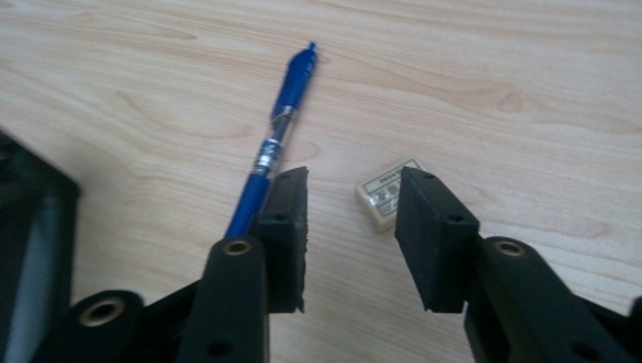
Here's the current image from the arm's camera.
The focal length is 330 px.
The distance between the lens and the spot at (x=226, y=109) is 194 millimetres.
Of the spot at (x=495, y=260) and the spot at (x=574, y=153), the camera is farther from the spot at (x=574, y=153).
As for the spot at (x=620, y=263) and the spot at (x=65, y=221), the farther away is the spot at (x=65, y=221).
Going straight from the spot at (x=624, y=268) to the spot at (x=495, y=260) covers 112 millimetres.
The real-world distance between the spot at (x=277, y=306) and the spot at (x=226, y=109) is approximately 142 millimetres.
